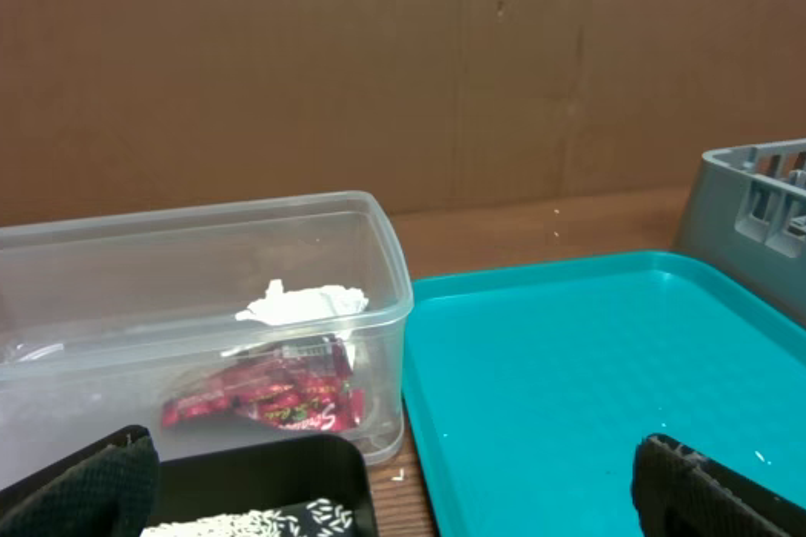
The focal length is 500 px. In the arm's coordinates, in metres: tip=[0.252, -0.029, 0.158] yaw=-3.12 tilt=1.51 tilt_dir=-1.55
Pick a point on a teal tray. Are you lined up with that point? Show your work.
Teal tray: at (578, 355)
Spot straight below the gripper: below the image
Gap right in the image ~ 0.133 m
Gap up in the image ~ 0.232 m
Image right, in the arm's axes = (cos(yaw), sin(yaw)) = (cos(-3.12), sin(-3.12)) = (-1.000, -0.022)
Image up, in the arm's axes = (-sin(yaw), cos(yaw)) = (0.022, -1.000)
Move = gap right * image right + gap up * image up = 0.133 * (-1.000, -0.022) + 0.232 * (0.022, -1.000) = (-0.128, -0.235) m
New position = tip + move = (0.252, -0.029) + (-0.128, -0.235) = (0.124, -0.264) m
Length of the move = sqrt((-0.128)**2 + (-0.235)**2) = 0.268 m
Lined up (within 0.02 m)? 0.268 >= 0.02, so no
